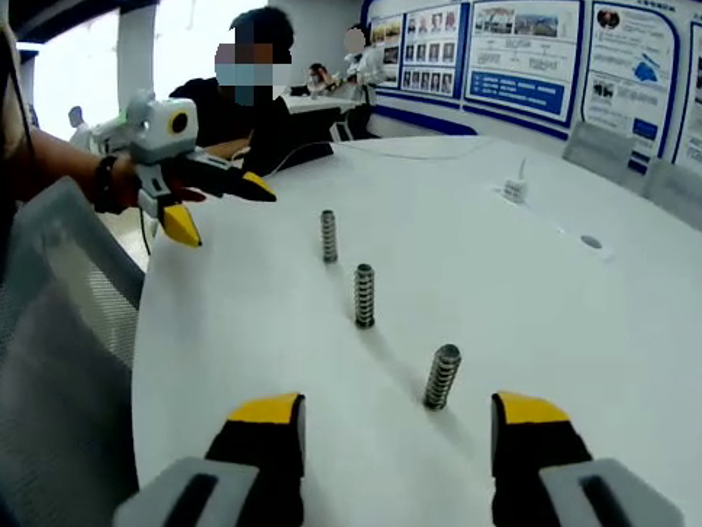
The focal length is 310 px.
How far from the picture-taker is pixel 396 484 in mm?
142

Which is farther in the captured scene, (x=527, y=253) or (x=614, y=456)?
(x=527, y=253)

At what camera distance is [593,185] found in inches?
24.70

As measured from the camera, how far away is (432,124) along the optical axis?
10.102ft

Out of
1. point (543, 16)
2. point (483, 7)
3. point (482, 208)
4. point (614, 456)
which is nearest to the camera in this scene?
point (614, 456)

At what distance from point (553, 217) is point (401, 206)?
268 millimetres

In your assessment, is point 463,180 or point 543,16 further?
point 543,16

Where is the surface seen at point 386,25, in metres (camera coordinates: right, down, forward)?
(0.341, -3.242, 3.225)

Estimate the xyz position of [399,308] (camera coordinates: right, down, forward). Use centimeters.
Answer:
(4.3, 4.1, 27.1)

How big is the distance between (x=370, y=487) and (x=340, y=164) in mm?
612

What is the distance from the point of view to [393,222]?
0.41 metres

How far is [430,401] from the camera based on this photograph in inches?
7.17

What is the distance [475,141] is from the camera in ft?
3.08

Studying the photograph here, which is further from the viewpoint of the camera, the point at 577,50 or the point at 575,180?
the point at 577,50

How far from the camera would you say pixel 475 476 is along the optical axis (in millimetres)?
139

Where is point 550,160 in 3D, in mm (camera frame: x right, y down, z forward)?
(655, -347, 818)

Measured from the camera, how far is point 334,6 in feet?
11.53

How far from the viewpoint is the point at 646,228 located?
1.366 feet

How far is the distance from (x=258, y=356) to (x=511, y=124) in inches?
105.13

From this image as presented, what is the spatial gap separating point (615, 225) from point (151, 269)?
0.76 metres

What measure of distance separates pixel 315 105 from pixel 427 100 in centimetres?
170.5

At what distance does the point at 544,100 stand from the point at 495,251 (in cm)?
224.6

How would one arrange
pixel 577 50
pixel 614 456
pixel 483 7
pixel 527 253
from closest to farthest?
1. pixel 614 456
2. pixel 527 253
3. pixel 577 50
4. pixel 483 7
